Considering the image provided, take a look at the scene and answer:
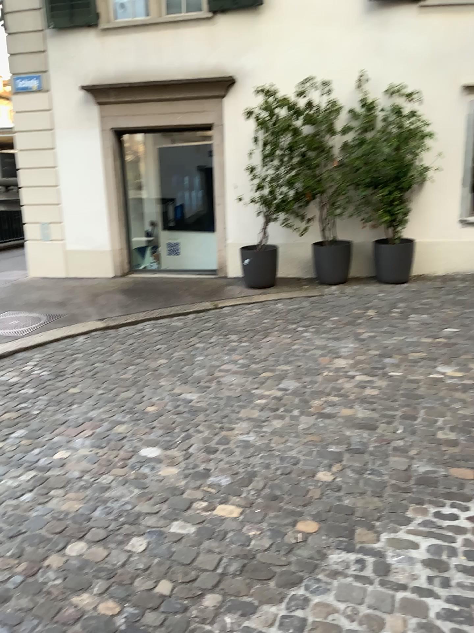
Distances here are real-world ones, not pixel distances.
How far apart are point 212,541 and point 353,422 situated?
131cm

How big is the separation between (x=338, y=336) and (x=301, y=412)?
166cm

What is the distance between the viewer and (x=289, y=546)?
2.19m

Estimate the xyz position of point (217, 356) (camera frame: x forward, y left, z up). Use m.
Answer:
(4.61, 0.18, -0.36)

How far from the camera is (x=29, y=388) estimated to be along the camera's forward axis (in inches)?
165

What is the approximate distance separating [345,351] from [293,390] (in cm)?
94

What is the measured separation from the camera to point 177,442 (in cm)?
314

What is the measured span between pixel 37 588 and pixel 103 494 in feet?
2.06

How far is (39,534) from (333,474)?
143 centimetres

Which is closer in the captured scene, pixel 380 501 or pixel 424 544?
pixel 424 544

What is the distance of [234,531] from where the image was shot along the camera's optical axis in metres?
2.31

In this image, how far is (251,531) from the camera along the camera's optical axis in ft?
7.55

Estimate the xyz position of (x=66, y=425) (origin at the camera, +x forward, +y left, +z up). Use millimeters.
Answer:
(3479, 1132, -730)

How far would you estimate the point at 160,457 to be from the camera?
2979 millimetres

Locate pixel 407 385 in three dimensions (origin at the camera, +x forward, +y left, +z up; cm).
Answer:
(375, -121, -51)

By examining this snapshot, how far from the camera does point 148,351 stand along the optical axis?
486 centimetres

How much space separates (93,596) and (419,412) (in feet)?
7.17

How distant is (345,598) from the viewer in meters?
1.91

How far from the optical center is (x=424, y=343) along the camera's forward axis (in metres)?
4.62
